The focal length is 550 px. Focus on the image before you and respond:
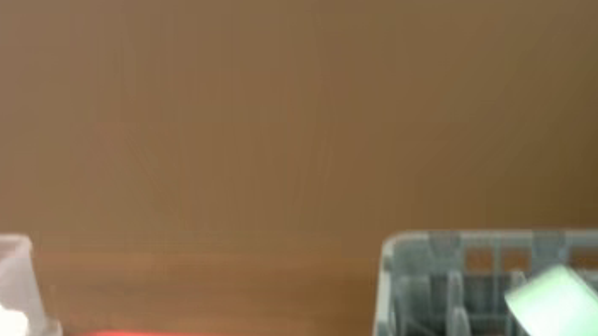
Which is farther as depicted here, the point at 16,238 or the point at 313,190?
the point at 313,190

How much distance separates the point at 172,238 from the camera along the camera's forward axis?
72.8 centimetres

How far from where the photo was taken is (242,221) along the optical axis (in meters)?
0.69

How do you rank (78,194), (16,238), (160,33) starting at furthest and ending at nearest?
(78,194) → (160,33) → (16,238)

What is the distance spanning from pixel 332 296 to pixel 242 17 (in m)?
0.31

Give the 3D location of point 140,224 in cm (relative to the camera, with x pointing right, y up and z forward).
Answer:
(-19.6, -7.3, 73.2)

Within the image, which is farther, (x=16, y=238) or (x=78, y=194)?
(x=78, y=194)

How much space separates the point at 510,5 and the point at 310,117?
243mm

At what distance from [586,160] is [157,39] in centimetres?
48.8

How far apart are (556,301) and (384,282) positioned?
13.5 centimetres

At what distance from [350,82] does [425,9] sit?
10.9cm

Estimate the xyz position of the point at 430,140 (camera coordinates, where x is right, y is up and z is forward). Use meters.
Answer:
(0.147, 0.031, 0.602)

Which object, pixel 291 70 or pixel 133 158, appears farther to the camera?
pixel 133 158

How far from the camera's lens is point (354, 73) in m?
0.60

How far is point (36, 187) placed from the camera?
750 millimetres

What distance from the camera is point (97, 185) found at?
727 millimetres

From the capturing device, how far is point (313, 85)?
0.62 m

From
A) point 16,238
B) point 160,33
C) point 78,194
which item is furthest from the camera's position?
point 78,194

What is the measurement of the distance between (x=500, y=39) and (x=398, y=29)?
10.5 centimetres

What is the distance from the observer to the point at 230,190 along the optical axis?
68.5cm

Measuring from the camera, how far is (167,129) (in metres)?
0.68

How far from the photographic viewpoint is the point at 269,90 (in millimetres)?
631

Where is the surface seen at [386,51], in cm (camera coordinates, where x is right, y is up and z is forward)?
(9.4, 12.2, 58.4)
